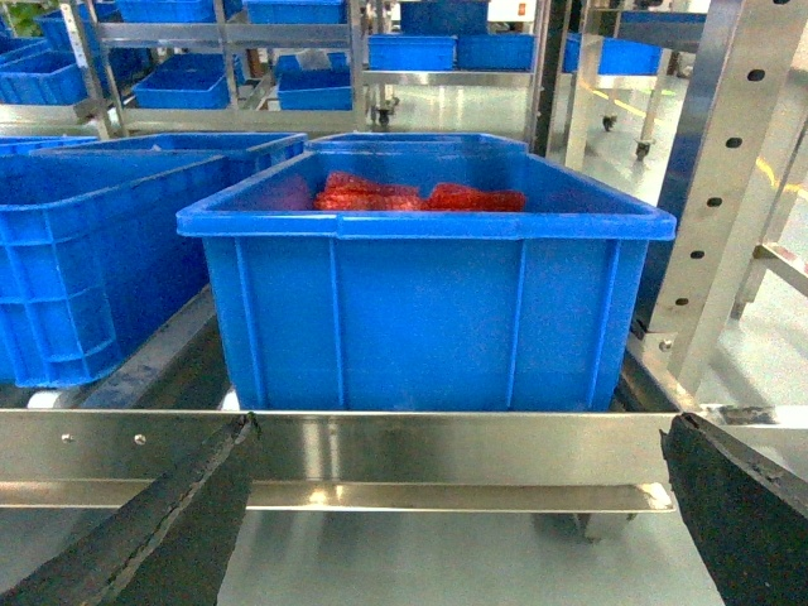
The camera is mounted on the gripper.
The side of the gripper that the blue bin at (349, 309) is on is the left.
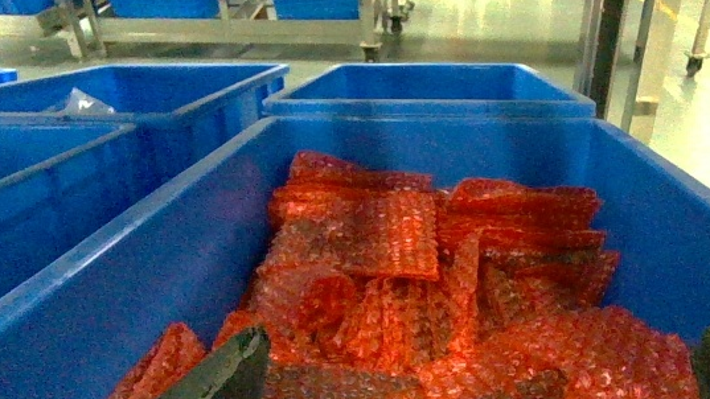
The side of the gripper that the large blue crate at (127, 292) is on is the left.
